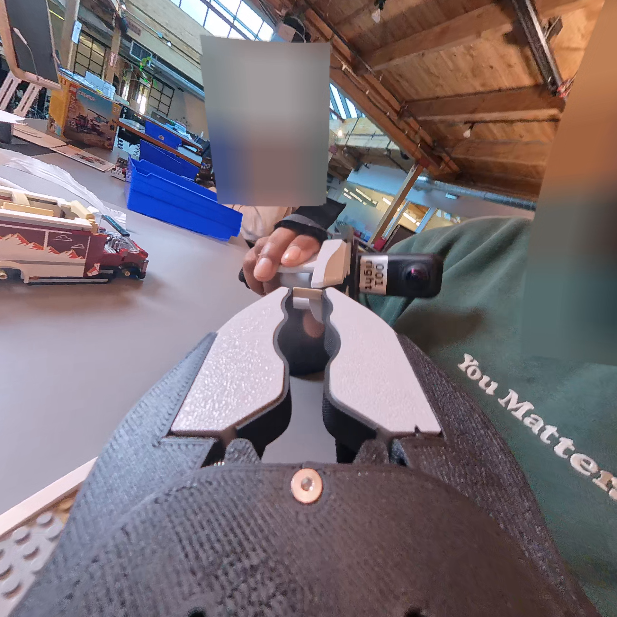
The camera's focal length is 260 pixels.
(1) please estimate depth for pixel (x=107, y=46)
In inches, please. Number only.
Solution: 187.6
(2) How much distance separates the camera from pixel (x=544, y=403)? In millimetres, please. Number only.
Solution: 209
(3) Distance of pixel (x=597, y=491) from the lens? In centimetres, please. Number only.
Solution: 17.0
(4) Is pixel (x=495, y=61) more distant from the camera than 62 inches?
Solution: yes
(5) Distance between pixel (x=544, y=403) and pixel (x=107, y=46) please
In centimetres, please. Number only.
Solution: 773.3
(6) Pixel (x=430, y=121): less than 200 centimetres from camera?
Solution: no
